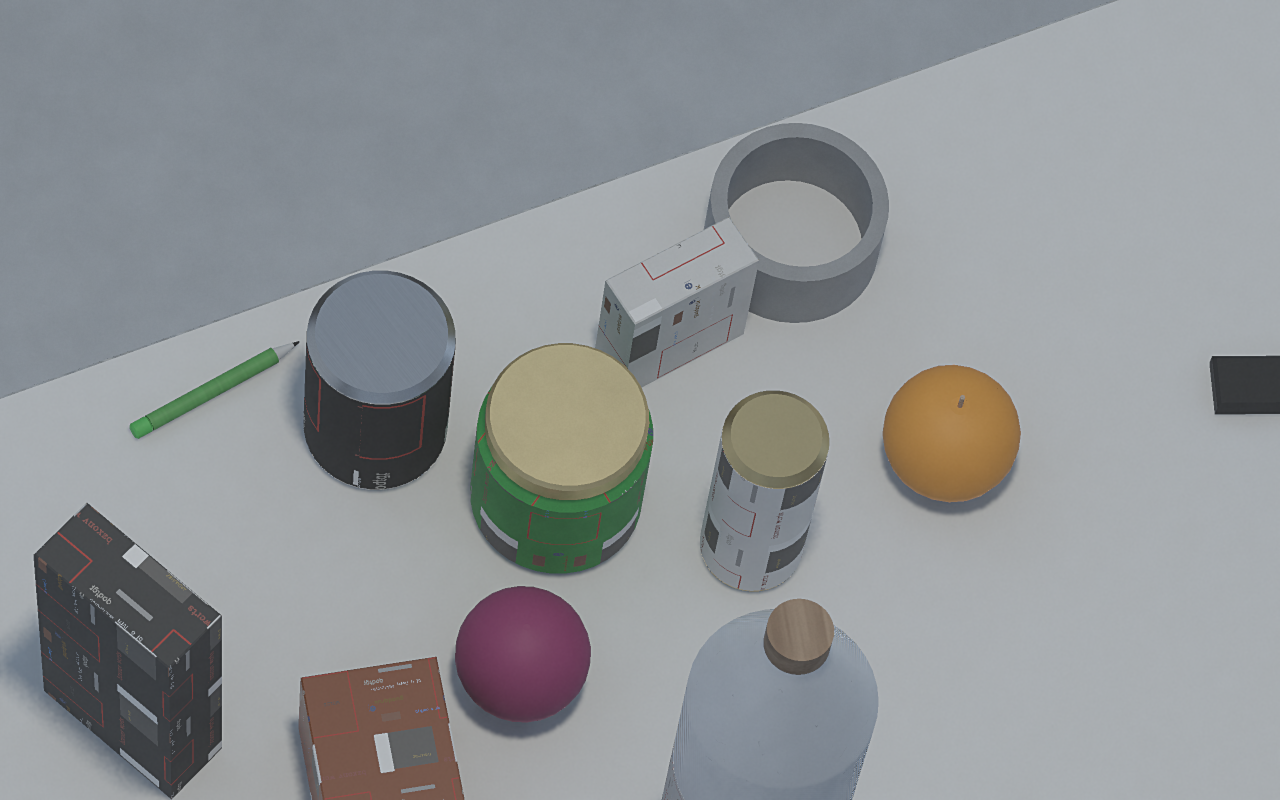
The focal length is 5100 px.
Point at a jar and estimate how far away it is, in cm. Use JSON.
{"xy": [561, 458], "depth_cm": 251.4}
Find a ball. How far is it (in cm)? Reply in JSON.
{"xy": [522, 654], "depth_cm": 250.6}
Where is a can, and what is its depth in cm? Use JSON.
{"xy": [763, 490], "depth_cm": 248.8}
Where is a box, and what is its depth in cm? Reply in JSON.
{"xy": [678, 303], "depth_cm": 257.6}
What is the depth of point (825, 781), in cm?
231.2
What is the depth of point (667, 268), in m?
2.581
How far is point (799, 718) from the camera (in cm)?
228.2
